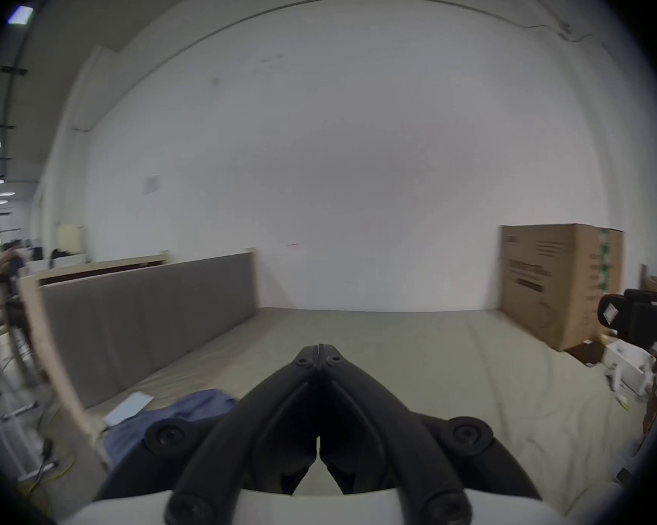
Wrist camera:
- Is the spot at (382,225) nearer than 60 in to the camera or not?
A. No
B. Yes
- B. Yes
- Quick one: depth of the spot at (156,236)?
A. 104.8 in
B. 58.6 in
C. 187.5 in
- B. 58.6 in
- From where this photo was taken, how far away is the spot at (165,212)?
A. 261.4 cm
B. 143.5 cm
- B. 143.5 cm
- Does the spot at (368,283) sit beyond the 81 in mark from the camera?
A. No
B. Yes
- A. No
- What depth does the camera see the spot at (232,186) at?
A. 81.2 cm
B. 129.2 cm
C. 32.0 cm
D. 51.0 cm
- B. 129.2 cm
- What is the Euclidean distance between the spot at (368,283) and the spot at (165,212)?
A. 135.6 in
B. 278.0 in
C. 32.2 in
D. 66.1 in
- D. 66.1 in
